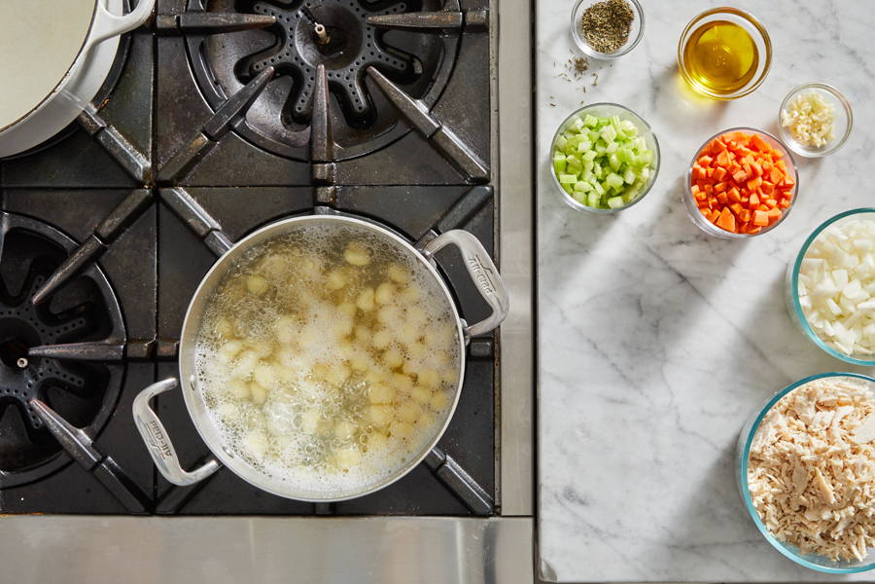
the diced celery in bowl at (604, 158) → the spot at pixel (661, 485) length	12.1in.
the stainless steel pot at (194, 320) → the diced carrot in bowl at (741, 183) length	19.7in.
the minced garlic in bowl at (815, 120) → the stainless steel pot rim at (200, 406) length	24.3in.
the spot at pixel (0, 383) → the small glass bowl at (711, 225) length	26.8in.
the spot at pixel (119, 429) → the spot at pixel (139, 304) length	4.7in.
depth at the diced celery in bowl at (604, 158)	37.2in.
